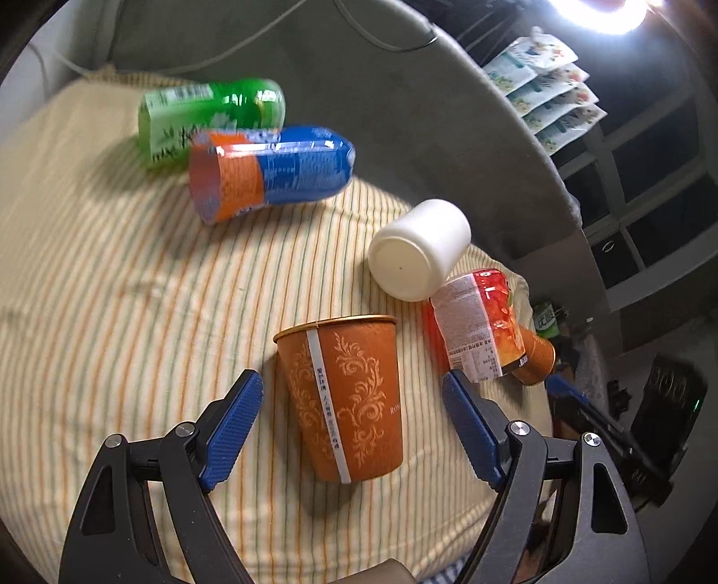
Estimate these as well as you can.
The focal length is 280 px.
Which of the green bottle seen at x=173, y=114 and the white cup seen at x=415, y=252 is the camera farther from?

The white cup.

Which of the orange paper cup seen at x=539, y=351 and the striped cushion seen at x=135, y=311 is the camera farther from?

The orange paper cup.

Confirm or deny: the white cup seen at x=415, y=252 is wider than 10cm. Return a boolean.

False

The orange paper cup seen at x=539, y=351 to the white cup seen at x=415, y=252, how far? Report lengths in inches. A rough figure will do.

About 9in apart.

